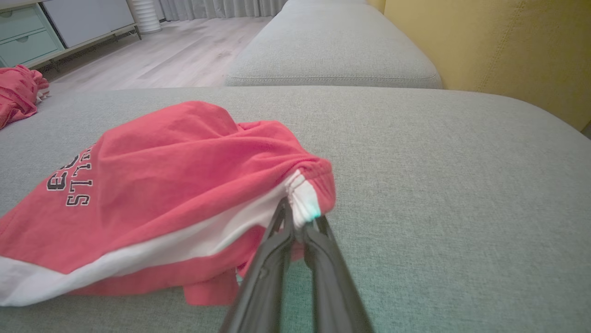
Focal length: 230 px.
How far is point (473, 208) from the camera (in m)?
0.186
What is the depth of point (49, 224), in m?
0.163
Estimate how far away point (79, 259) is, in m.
0.149
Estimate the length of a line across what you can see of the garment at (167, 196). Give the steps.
Actual size ≈ 12.2 cm
Opposite edges: (167, 107), (168, 287)
Size in the image = √((168 − 167)² + (287 − 107)²) = 180 px
